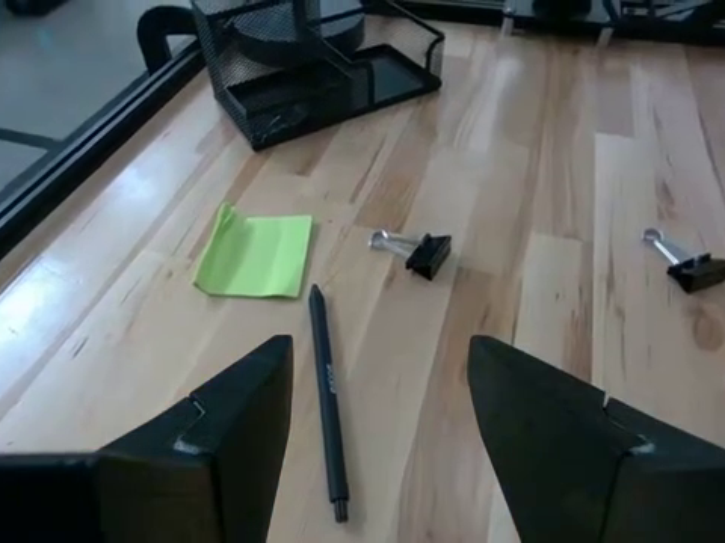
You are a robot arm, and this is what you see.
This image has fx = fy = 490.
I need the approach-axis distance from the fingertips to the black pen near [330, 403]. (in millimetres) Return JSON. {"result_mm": 134}
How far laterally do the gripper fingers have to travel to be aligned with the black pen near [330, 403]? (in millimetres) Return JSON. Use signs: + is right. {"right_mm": -19}
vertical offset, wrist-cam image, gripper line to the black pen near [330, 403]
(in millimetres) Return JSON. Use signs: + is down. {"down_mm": 104}
